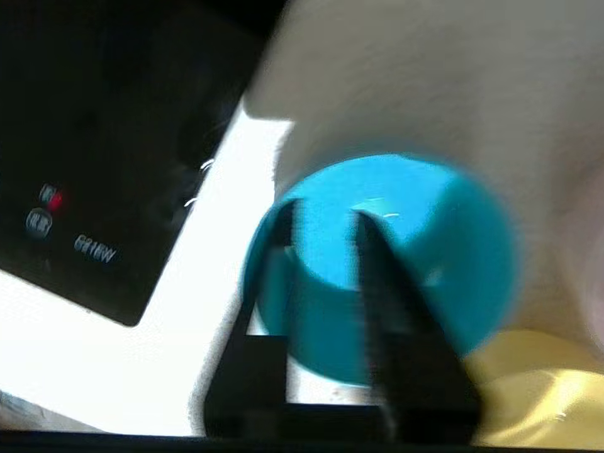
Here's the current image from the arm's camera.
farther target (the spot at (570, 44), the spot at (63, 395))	the spot at (63, 395)
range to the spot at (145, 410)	11.0 inches
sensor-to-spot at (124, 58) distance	7.1 inches
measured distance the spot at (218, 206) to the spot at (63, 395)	7.1 inches
